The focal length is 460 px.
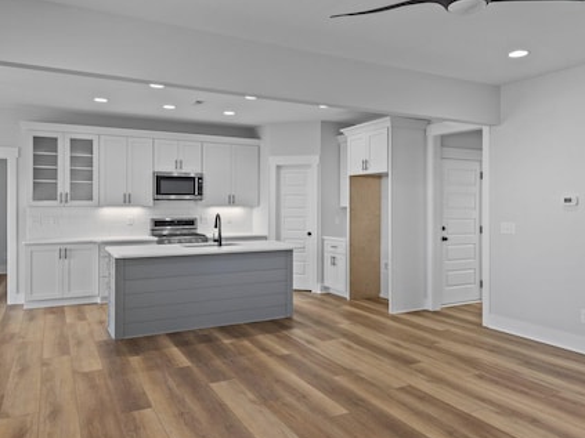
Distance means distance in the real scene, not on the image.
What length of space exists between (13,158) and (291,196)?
401cm

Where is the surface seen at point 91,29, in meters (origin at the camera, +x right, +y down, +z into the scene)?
(-1.36, -1.29, 3.10)

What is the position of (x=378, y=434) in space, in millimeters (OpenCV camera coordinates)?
(504, 1261, 2767)

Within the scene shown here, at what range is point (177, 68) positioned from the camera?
3.36 meters

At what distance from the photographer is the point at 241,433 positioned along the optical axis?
9.25ft

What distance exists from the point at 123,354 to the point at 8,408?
117 cm

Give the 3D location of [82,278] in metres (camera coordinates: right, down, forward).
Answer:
(-2.89, 0.81, 6.45)

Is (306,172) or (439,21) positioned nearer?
(439,21)

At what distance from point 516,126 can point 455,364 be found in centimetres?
257

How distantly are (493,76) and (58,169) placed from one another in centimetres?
573

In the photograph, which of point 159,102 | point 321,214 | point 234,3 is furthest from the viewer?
point 321,214

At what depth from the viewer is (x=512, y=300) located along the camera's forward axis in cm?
493

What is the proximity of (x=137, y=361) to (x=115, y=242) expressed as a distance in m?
2.90

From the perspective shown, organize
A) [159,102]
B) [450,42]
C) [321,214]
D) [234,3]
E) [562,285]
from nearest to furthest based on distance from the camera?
[234,3] < [450,42] < [562,285] < [159,102] < [321,214]

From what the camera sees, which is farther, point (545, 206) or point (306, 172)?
point (306, 172)

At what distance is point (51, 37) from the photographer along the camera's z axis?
299 cm

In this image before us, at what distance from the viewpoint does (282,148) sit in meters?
7.42

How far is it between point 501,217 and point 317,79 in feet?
8.60

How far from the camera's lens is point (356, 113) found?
662cm

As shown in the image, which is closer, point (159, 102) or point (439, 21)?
point (439, 21)

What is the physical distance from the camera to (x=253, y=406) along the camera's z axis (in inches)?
125

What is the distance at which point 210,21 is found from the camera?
3.25m

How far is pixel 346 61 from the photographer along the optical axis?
4.05m
